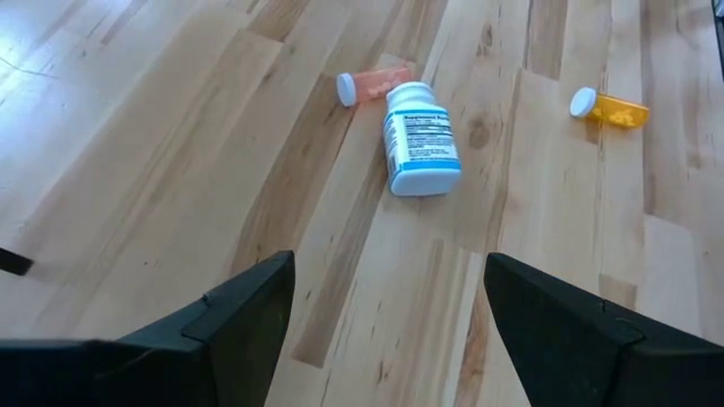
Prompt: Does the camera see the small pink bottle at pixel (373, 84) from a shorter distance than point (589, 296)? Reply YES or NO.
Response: NO

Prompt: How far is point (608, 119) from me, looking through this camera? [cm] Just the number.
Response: 34.5

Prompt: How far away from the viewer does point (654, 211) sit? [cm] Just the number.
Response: 31.5

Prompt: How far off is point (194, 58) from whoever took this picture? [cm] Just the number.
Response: 31.8

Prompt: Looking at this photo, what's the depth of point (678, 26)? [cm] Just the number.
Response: 42.8

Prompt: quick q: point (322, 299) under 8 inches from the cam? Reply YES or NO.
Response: NO

